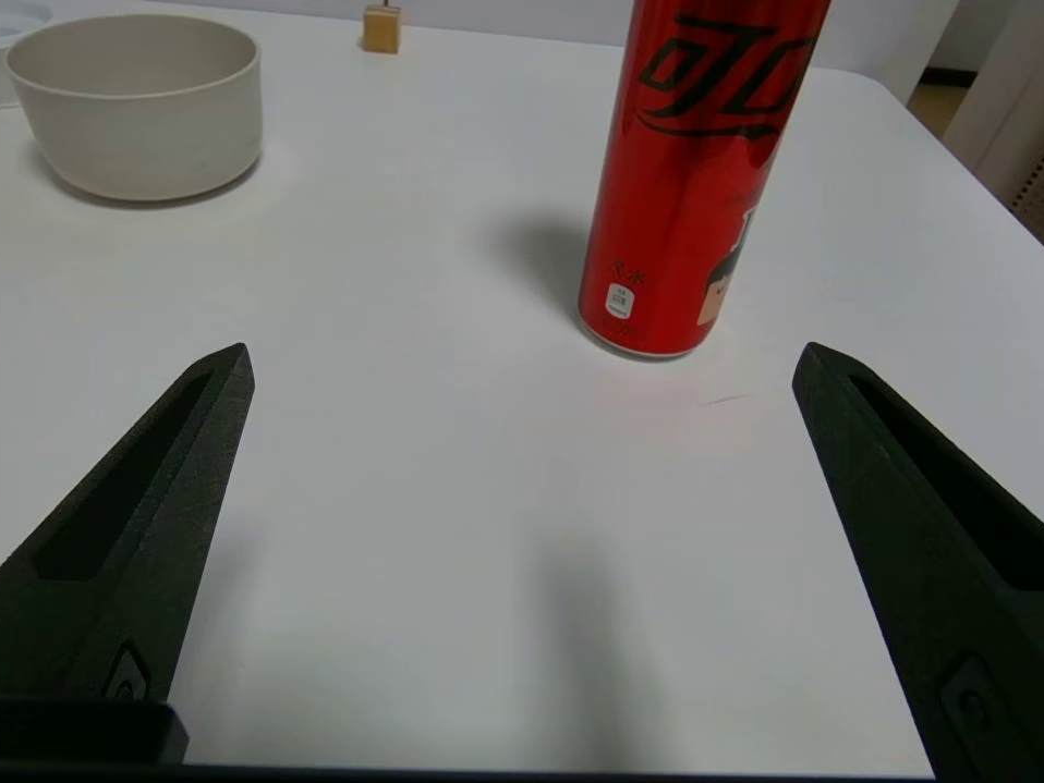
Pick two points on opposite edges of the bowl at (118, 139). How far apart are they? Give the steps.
Physical size ~ 10.2 cm
Opposite edges: (25, 112), (260, 102)
Size in the image = sqrt((260 - 25)**2 + (112 - 102)**2) = 235 px
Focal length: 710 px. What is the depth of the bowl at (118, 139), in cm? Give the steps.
Distance = focal length * physical size / size in the image = 710 * 10.2 / 235 = 30.8 cm
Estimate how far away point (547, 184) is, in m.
0.39
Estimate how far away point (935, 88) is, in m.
2.88
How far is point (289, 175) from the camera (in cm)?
37.4
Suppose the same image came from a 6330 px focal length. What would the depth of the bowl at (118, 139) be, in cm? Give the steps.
Distance = focal length * physical size / size in the image = 6330 * 10.2 / 235 = 274.7 cm
